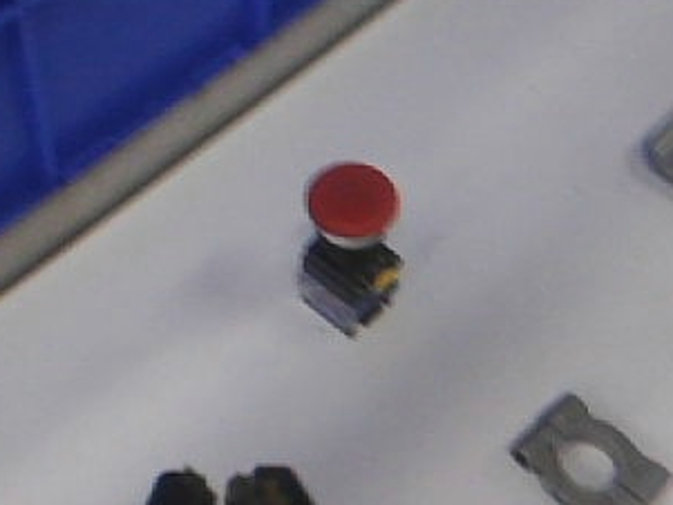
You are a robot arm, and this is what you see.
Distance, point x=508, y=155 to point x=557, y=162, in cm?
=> 2.4 cm.
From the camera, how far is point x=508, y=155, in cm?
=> 56.7 cm.
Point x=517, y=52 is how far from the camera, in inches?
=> 24.1 in.
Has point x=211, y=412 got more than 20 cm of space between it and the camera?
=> Yes.
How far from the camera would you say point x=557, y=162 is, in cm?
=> 56.6 cm.
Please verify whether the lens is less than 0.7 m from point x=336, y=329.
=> Yes.
